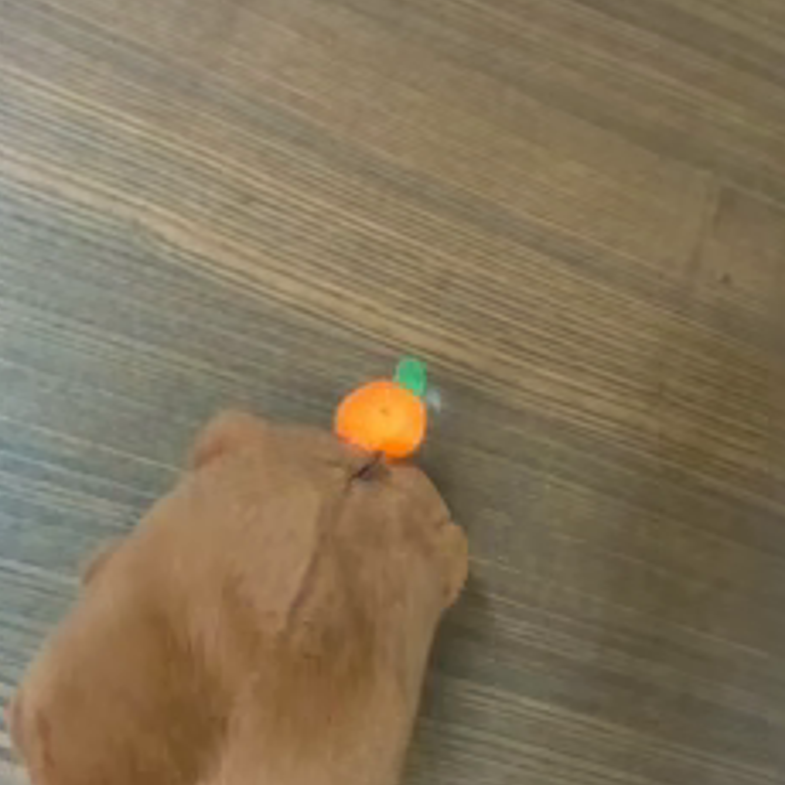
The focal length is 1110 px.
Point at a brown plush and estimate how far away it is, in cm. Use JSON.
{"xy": [220, 694], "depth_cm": 21.8}
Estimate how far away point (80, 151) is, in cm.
31.2
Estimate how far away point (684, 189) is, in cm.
37.2
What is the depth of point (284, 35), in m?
0.339
